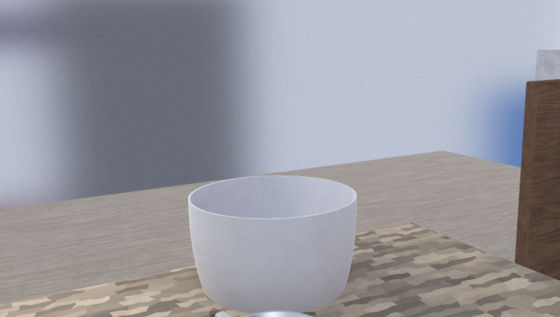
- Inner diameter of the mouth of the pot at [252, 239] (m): 0.238m
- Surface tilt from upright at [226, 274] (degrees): 8°
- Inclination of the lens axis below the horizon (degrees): 11°
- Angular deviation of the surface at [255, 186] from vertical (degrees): 1°
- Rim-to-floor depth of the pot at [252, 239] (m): 0.133m
